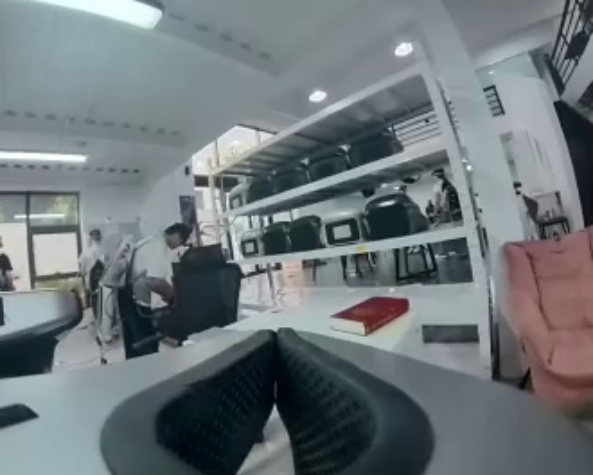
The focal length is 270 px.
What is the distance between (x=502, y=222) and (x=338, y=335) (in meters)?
1.297

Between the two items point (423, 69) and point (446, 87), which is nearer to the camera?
point (423, 69)

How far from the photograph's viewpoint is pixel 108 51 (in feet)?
5.625

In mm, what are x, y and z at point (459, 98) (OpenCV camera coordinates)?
(1088, -874, 1503)

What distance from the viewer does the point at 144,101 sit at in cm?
264.9

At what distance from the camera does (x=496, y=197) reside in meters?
1.488

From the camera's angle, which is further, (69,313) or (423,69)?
(423,69)

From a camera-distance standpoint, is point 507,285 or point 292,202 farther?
point 292,202

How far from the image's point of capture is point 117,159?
13.332 feet

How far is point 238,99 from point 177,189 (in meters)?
3.205

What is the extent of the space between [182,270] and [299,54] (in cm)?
226.2

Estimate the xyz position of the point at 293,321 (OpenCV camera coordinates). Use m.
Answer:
(-0.010, 0.395, 1.278)

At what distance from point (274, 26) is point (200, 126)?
206.8 cm

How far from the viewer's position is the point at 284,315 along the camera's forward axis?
4.606ft

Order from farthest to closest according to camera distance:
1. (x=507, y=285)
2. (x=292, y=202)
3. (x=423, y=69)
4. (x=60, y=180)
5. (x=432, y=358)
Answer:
(x=60, y=180), (x=292, y=202), (x=432, y=358), (x=507, y=285), (x=423, y=69)

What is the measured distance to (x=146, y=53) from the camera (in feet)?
6.227

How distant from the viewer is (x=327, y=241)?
189.4cm

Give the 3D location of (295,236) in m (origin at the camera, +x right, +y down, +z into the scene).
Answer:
(-0.006, -0.005, 2.101)

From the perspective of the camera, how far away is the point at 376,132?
5.161ft

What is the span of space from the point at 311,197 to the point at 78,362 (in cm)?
353.1

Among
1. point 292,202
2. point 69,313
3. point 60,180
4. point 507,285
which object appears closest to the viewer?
point 69,313

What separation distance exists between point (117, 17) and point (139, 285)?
6.846ft

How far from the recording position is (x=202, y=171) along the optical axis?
609.6 cm
